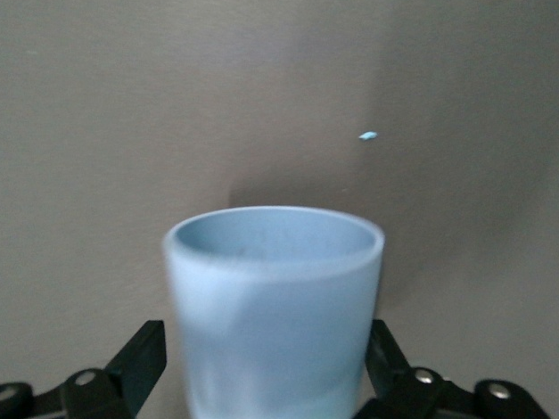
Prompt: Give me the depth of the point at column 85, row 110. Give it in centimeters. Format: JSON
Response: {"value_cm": 16.7}

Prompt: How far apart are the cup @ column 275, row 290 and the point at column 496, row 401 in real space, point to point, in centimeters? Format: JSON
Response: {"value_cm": 6.6}

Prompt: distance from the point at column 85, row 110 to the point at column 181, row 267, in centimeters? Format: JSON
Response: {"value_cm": 10.7}

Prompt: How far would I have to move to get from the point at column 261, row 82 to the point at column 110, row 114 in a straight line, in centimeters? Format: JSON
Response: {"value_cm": 7.5}

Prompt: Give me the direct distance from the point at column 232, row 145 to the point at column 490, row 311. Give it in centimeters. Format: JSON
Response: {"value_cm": 15.6}

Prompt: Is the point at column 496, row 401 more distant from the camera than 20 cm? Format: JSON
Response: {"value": false}

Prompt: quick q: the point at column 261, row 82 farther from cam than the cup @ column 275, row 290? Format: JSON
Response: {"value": true}

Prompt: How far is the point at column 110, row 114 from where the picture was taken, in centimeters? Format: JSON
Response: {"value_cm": 16.7}

